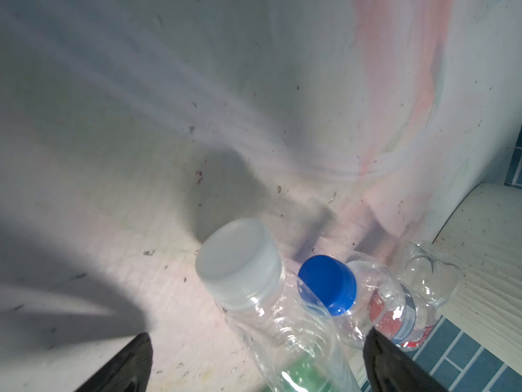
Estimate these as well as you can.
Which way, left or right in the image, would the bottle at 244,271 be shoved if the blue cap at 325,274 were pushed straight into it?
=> left
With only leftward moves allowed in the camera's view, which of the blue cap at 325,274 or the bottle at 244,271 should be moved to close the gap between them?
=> the blue cap
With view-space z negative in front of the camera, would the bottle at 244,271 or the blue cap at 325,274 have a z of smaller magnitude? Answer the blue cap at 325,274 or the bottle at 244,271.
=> the bottle
